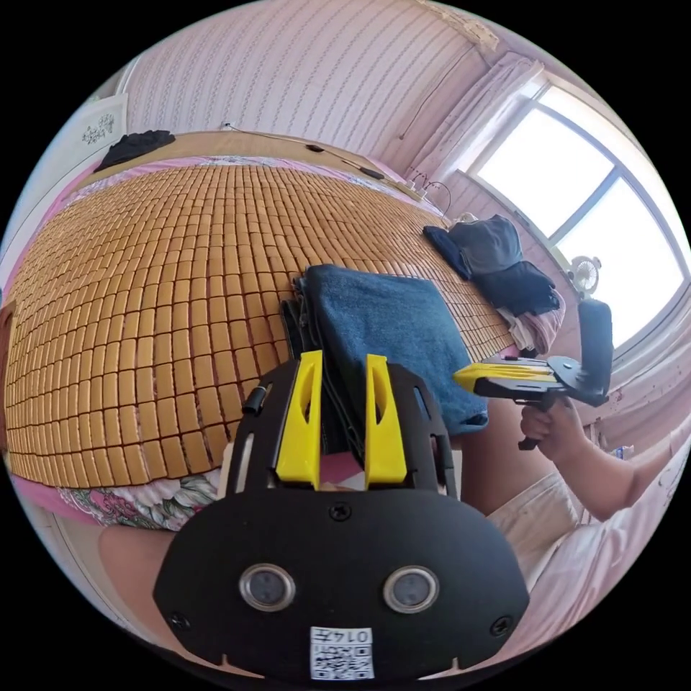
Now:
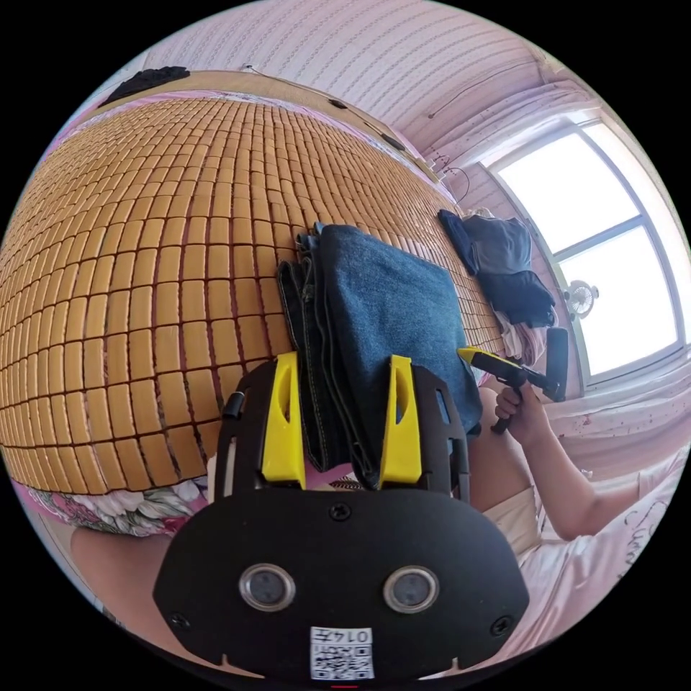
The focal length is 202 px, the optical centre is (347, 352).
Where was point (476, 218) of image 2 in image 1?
[459, 225]
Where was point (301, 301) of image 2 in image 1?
[299, 327]
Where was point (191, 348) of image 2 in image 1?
[221, 370]
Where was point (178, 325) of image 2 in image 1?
[211, 355]
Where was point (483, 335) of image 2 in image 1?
[486, 333]
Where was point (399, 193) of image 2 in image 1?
[381, 222]
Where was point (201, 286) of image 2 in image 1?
[225, 327]
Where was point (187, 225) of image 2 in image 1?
[208, 283]
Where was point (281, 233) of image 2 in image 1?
[280, 280]
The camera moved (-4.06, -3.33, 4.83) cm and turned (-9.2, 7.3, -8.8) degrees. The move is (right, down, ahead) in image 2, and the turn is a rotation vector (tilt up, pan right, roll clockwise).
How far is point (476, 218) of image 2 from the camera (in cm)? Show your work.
Match in image 1: (459, 225)
Lens distortion: too large to triangulate
Estimated depth ≈ 59.6 cm
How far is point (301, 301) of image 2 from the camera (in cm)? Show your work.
Match in image 1: (299, 327)
Lens distortion: small
Without the rotation = (299, 327) rotated by (9.2, -7.3, 8.8) degrees = (276, 282)
Disparity in x = 276 − 301 = -25 px
Pixels from centre = 276 − 347 = -71 px
Depth = (focal length × move right − pixels from centre × move ahead) ÷ disparity = (202 × (-4.06) − (-71) × 4.83) ÷ (-25) = (-820.12 − (-342.93)) ÷ (-25) = -477.19 ÷ (-25) = 19.1 cm
